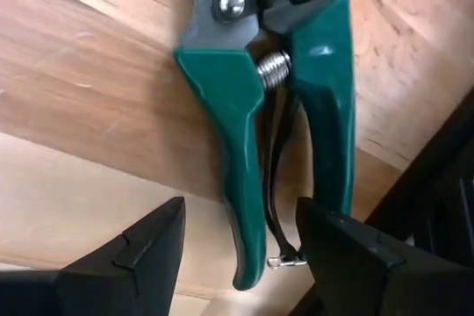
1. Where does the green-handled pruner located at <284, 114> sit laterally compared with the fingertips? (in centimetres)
1.2 cm right
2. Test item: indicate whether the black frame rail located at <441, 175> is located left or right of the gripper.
right
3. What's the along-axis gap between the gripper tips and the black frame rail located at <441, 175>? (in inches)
approx. 0.6 in
